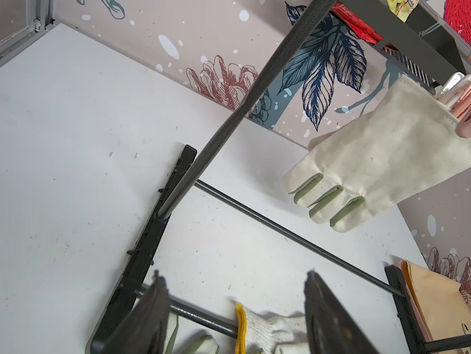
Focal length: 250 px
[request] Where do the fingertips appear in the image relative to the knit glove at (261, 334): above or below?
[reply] above
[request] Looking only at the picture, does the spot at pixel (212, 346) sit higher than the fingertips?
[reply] no
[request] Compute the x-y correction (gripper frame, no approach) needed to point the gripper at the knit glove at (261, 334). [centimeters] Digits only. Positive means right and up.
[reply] +3.7, -27.9
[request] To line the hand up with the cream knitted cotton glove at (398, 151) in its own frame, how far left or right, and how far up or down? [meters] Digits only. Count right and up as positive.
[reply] +0.211, -0.063
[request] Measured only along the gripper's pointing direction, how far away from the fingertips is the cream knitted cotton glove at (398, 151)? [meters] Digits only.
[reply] 0.218
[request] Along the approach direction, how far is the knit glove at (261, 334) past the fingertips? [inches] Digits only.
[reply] 5.0
